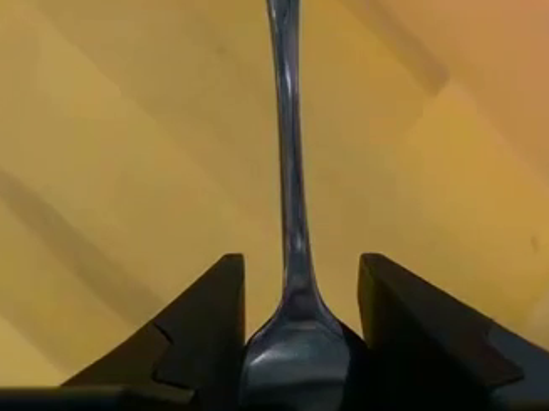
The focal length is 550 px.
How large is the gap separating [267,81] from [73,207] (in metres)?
0.079

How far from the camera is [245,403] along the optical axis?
0.087 metres

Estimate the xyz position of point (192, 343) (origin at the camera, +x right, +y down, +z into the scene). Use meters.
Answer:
(-0.010, 0.017, 0.069)

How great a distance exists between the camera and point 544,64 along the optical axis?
0.695ft

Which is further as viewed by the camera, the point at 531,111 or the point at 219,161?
the point at 531,111

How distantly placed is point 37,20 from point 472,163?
16.2 cm

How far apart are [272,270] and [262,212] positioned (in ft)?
0.068

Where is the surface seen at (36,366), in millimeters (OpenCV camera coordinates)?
(-77, 52, 176)

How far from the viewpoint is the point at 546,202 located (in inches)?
8.34

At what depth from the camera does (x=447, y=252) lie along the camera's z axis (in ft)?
0.669

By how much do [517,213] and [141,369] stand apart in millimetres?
183

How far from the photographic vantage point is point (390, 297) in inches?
3.48

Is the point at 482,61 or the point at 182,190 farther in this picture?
the point at 482,61

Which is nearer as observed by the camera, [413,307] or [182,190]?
[413,307]

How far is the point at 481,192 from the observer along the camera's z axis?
8.12 inches

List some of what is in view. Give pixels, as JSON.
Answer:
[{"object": "dark metal fork", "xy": [287, 128]}]

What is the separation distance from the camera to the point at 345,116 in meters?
0.195

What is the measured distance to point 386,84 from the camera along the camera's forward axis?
19.8 cm
